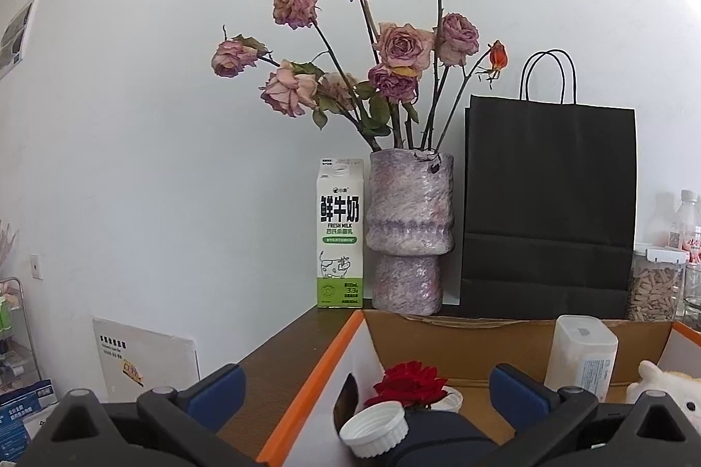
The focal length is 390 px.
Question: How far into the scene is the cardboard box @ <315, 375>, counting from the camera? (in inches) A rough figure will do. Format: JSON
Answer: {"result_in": 9}

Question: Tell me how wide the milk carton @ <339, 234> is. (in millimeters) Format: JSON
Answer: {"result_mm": 72}

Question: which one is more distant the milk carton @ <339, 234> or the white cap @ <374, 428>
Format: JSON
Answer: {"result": "milk carton"}

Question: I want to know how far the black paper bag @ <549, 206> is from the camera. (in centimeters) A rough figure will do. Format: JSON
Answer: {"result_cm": 49}

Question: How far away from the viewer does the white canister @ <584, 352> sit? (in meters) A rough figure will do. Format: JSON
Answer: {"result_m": 0.24}

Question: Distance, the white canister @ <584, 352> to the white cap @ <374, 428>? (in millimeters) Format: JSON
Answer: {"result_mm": 156}

